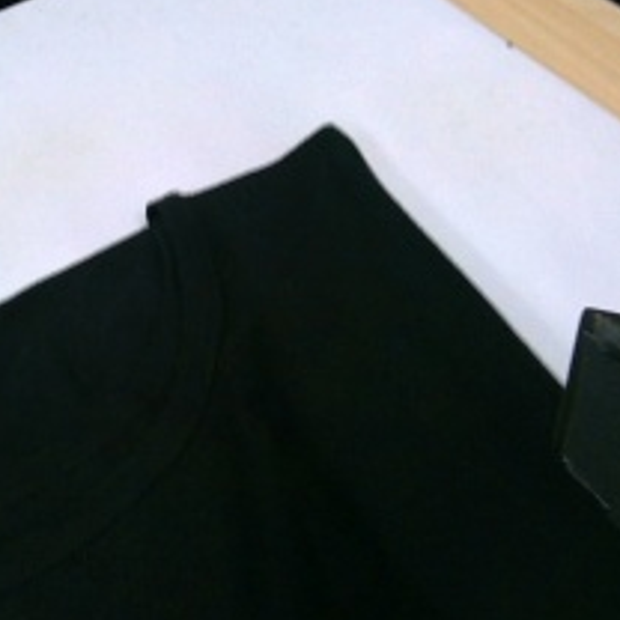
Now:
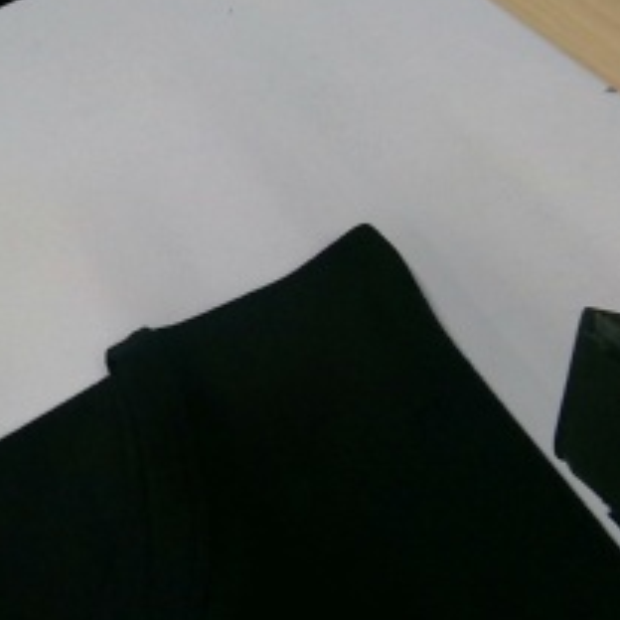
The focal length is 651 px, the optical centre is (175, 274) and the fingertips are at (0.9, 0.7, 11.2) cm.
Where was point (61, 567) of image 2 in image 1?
[113, 345]
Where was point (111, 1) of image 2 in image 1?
out of view
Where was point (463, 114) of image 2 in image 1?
[403, 59]
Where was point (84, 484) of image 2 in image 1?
[131, 292]
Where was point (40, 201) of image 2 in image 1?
[92, 118]
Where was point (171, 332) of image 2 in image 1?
[195, 200]
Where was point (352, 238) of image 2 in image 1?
[320, 134]
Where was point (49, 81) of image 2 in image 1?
[94, 40]
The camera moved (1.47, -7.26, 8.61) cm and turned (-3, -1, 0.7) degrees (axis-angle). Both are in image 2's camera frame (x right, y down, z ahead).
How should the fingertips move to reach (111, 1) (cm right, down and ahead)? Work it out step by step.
Match in image 1: out of view, so can't triangulate
Depth by eye ≈ 31.8 cm
Right of the camera = (x - centre x) · depth / focal length = (111 - 175) · 31.8 / 651 = -3.1 cm
Down from the camera = (y - centre y) · depth / focal length = (1 - 274) · 31.8 / 651 = -13.3 cm
Offset = (right, down, depth) - fingertips = (-3.1, -13.3, 31.8) - (0.9, 0.7, 11.2) = (-4.0, -14.0, 20.6) cm
Between the fingers? no
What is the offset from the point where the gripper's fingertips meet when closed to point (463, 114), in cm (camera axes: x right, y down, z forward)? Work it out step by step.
Match in image 1: (403, 59)
Lens distortion: small
Without the rotation = (403, 59) rotated by (3, 1, -0.7) degrees = (417, 16)
Parallax in y = 16 - 114 = -98 px
Pixels from centre = 16 - 274 = -258 px
Depth = (focal length · move down - pixels from centre · move ahead) / parallax = (651 · (-7.26) - (-258) · 8.61) / (-98) = (-4726.26 - (-2221.38)) / (-98) = -2504.88 / (-98) = 25.6 cm
Right of the camera = (x - centre x) · depth / focal length = (463 - 175) · 25.6 / 651 = 11.3 cm
Down from the camera = (y - centre y) · depth / focal length = (114 - 274) · 25.6 / 651 = -6.3 cm
Offset = (right, down, depth) - fingertips = (11.3, -6.3, 25.6) - (0.9, 0.7, 11.2) = (10.4, -7.0, 14.4) cm
Between the fingers? no
